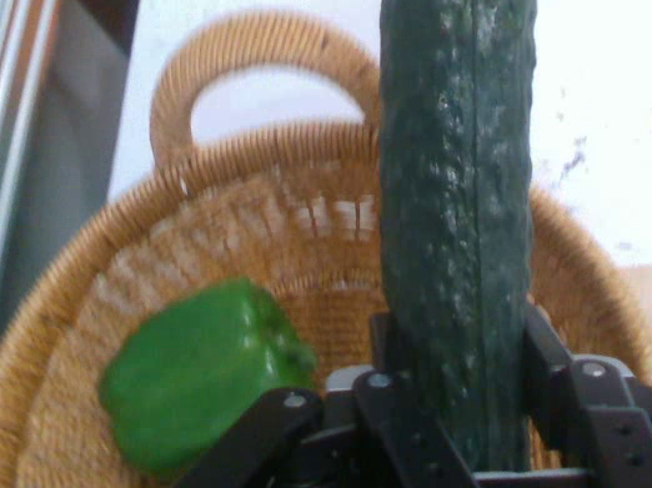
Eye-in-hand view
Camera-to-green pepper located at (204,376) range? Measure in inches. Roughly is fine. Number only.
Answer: 12
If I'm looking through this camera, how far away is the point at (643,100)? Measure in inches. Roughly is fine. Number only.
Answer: 15
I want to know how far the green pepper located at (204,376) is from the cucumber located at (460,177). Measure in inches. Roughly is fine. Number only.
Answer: 7
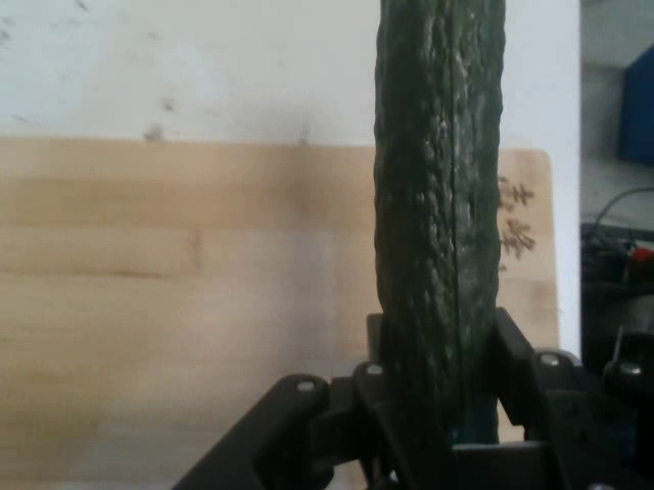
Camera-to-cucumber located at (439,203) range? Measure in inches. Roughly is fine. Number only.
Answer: 6
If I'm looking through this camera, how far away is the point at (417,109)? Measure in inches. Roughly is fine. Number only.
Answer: 6
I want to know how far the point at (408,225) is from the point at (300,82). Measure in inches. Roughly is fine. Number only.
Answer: 7
